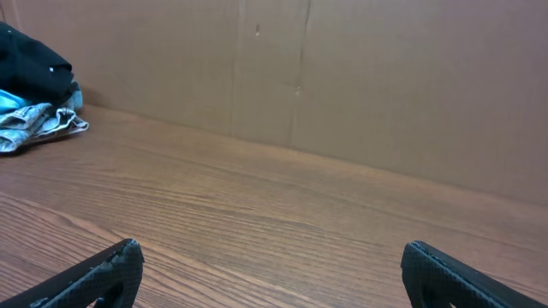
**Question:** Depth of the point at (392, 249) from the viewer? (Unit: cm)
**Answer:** roughly 38.2cm

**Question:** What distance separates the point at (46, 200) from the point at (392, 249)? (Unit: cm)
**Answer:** roughly 49.2cm

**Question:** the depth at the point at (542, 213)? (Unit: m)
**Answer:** roughly 0.518m

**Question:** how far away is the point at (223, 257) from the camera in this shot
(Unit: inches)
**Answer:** roughly 13.2in

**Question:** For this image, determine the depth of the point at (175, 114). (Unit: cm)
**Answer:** roughly 71.4cm

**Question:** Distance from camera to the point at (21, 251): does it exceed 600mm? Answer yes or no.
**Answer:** no

